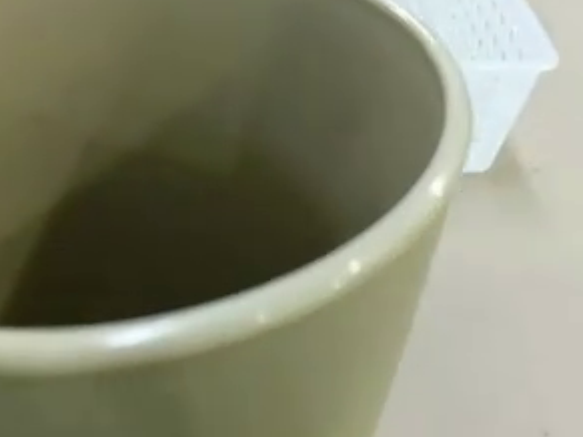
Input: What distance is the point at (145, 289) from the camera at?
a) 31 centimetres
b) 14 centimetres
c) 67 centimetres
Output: b)
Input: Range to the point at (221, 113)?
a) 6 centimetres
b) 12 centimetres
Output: b)
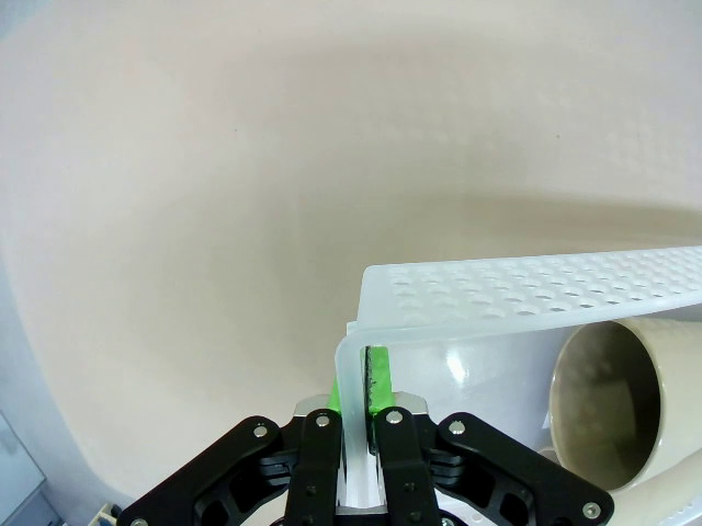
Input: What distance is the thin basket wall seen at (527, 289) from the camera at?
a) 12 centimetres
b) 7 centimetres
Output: a)
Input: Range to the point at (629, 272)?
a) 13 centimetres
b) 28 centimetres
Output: a)
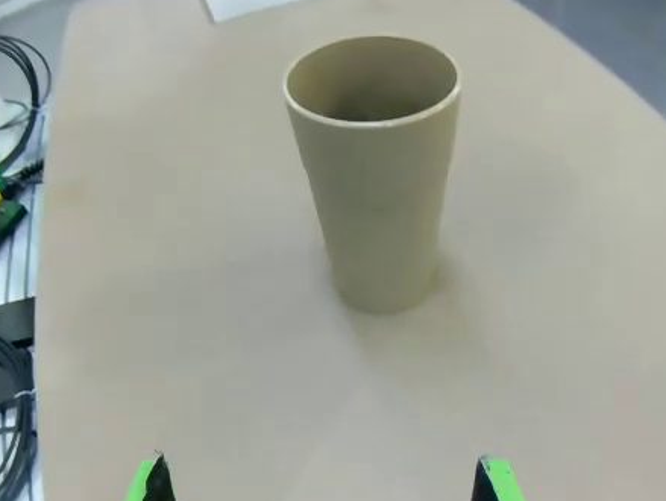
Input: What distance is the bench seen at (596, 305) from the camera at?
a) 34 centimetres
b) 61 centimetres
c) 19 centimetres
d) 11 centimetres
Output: a)
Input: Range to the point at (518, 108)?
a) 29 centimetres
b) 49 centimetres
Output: b)
